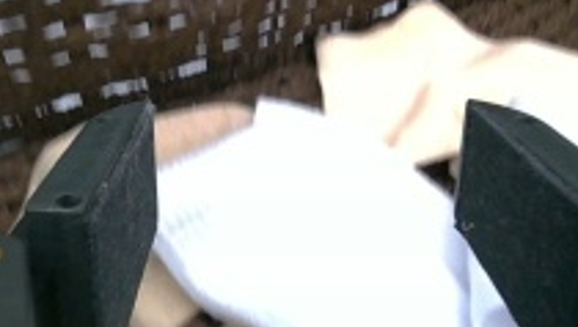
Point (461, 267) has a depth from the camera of 0.18 meters.
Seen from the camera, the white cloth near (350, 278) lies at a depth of 0.16 meters.
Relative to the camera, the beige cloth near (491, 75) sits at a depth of 0.25 meters.
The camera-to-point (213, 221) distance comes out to 0.16 meters.
